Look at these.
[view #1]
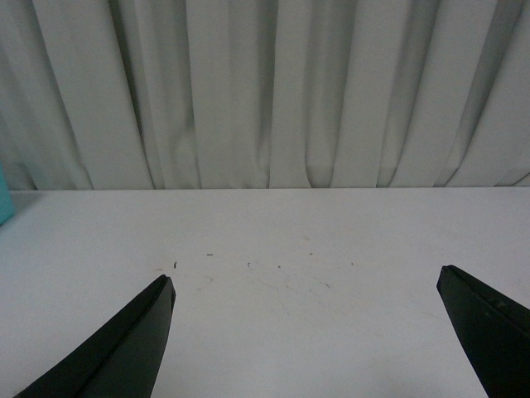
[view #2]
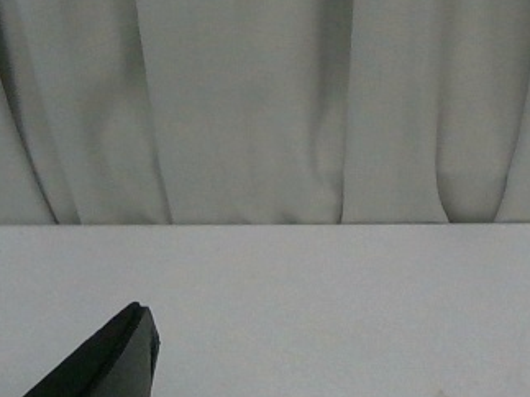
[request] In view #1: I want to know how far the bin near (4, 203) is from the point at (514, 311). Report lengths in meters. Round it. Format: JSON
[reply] {"answer_m": 0.72}
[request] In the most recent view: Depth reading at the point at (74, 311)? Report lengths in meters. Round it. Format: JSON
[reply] {"answer_m": 0.49}
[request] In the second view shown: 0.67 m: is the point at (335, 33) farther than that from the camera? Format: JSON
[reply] {"answer": false}
